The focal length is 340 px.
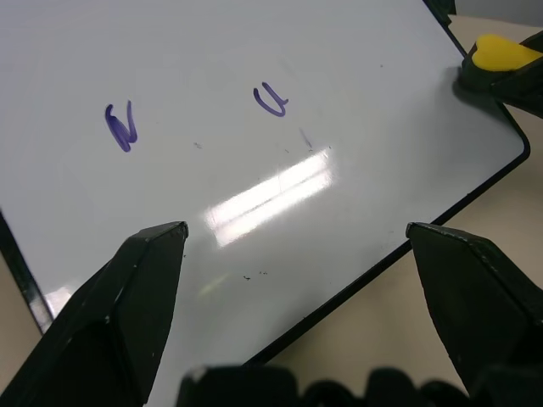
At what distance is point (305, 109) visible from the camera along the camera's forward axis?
17.4 centimetres

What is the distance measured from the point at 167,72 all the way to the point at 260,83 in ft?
0.150

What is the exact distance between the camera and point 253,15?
0.184 meters

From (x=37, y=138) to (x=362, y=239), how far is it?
0.143 meters

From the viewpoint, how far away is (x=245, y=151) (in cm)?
15.5

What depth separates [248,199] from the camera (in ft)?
0.486

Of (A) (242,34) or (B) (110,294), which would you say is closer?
(B) (110,294)

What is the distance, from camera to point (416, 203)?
17.6 centimetres

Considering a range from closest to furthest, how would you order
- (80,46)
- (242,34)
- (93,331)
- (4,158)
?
(93,331) → (4,158) → (80,46) → (242,34)

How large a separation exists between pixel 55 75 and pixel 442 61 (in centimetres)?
22.7

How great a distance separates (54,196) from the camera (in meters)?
0.123

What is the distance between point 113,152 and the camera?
0.445 feet

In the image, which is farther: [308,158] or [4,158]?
[308,158]

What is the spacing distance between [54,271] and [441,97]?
0.226 m

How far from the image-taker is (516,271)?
6.8cm

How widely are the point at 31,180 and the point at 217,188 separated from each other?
69 millimetres

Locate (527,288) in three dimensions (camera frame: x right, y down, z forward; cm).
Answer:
(5.0, 1.6, 6.4)

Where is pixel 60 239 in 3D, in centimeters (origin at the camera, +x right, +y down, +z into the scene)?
(-7.6, 1.2, 11.9)

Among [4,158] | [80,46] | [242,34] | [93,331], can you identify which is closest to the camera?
[93,331]

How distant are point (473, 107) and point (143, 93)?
202mm

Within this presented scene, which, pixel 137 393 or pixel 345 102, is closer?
pixel 137 393

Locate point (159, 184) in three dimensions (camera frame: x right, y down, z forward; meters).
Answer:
(-0.046, -0.008, 0.138)

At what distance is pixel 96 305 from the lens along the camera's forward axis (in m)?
0.060
